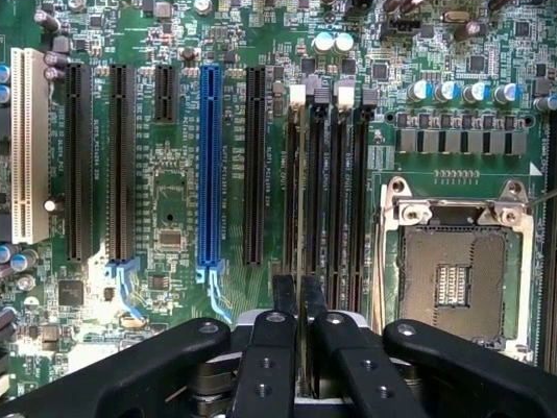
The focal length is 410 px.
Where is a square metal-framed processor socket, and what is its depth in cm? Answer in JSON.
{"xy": [452, 277], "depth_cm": 19.4}
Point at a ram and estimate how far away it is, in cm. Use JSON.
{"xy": [297, 200], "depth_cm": 18.9}
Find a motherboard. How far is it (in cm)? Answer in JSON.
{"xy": [170, 53], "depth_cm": 18.9}
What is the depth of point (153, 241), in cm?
19.2
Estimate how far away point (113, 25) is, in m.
0.19
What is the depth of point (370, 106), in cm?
17.2
